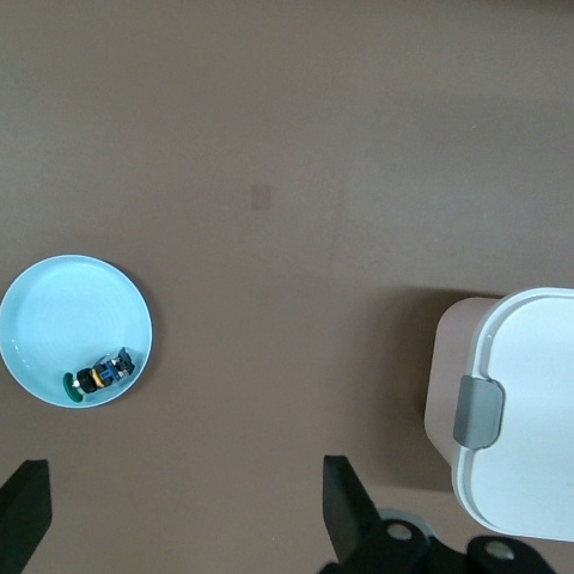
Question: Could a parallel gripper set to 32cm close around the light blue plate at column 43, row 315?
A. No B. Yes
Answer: B.

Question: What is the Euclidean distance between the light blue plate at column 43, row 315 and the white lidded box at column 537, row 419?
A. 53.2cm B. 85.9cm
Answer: A.

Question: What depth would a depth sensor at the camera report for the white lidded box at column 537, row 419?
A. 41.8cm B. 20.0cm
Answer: A.

